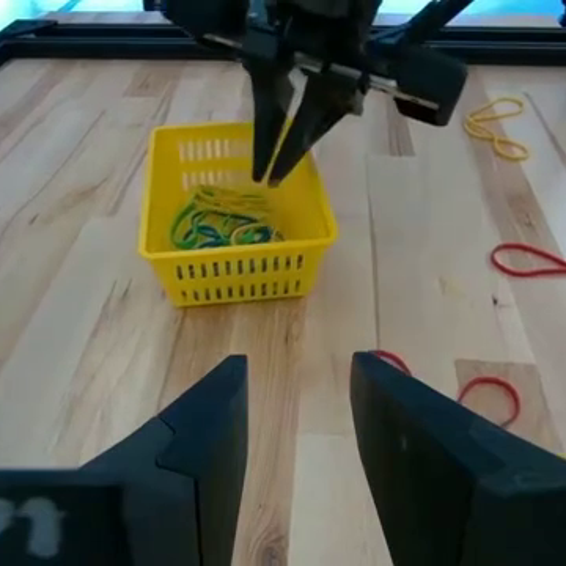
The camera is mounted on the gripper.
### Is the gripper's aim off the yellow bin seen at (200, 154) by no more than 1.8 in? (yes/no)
no

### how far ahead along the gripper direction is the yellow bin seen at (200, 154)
roughly 0.313 m

